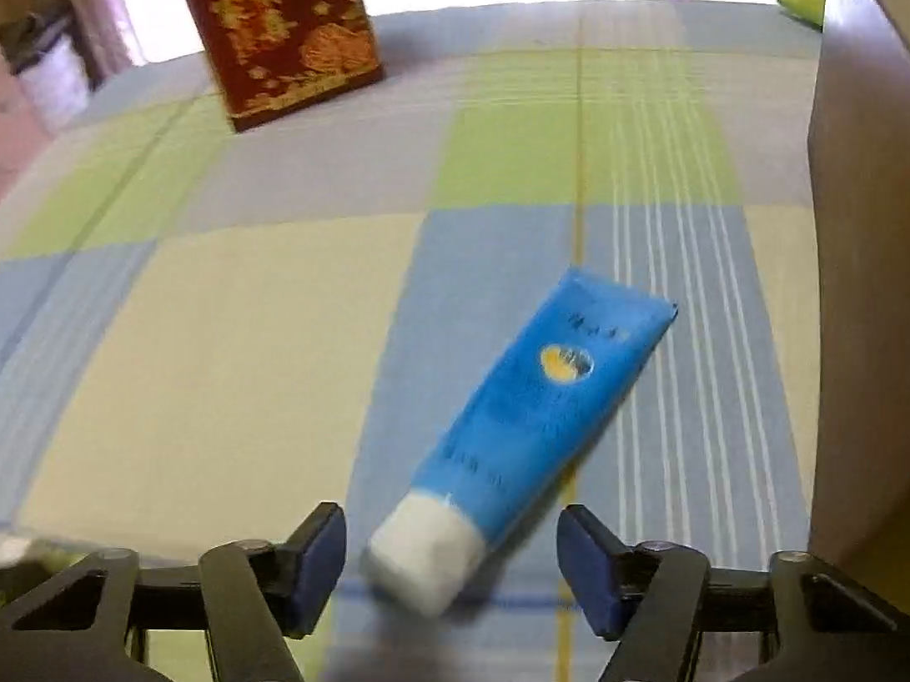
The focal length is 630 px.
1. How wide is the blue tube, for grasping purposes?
Just about 3.4 centimeters.
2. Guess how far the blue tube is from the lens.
The camera is 18.9 centimeters from the blue tube.
